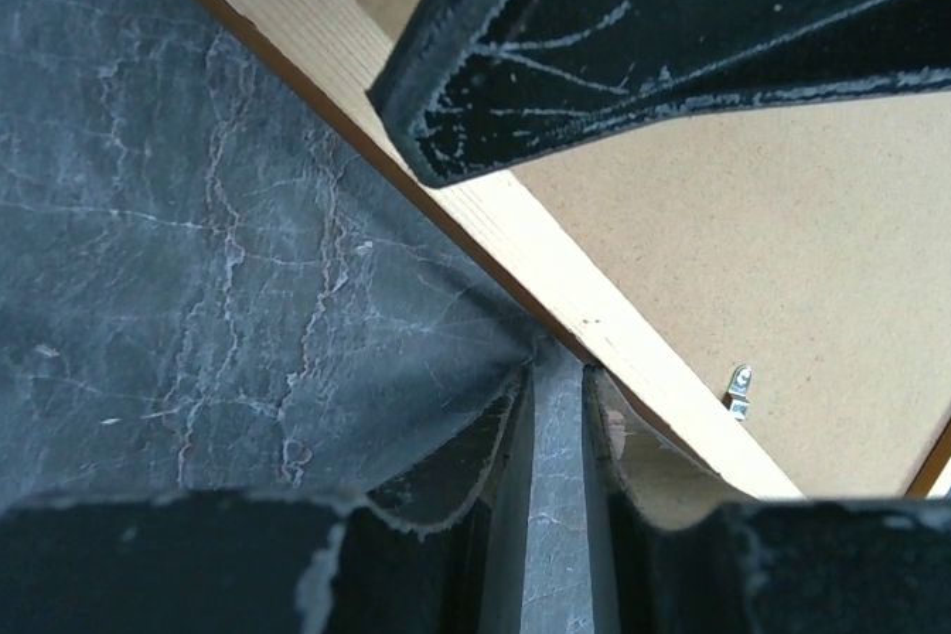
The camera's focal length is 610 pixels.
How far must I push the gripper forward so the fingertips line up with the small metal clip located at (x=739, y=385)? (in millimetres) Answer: 19
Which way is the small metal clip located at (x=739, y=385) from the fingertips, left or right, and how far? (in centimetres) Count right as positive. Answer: 5.6
